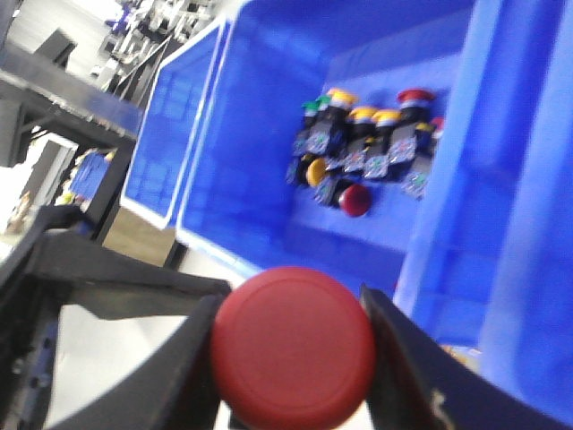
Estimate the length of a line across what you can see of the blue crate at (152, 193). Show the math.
Physical size ≈ 32.8 cm
Edges: (145, 219), (196, 39)
Apparent size = √((196 - 145)² + (219 - 39)²) = 187 px
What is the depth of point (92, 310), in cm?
18.7
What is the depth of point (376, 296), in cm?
10.7
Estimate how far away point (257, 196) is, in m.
0.634
